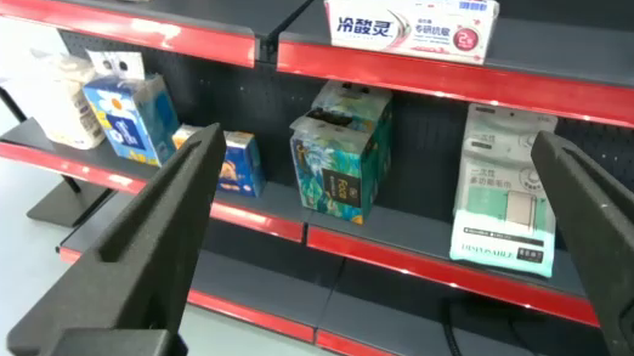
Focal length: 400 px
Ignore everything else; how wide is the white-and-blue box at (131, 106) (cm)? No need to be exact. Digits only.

15

